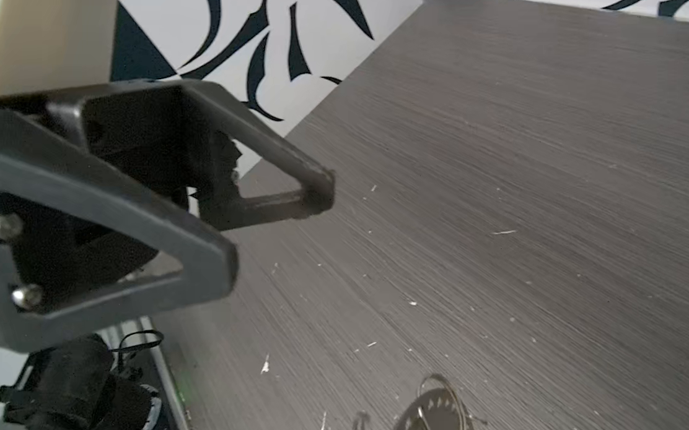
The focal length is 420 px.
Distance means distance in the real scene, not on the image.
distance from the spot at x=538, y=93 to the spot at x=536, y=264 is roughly 0.238 meters
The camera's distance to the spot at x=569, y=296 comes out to 0.351 meters.
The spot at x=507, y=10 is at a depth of 0.656 meters.
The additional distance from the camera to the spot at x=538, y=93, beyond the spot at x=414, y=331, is 0.116 meters.
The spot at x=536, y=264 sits 0.383 meters from the camera.
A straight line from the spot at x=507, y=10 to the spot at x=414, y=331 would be 0.516 meters long.
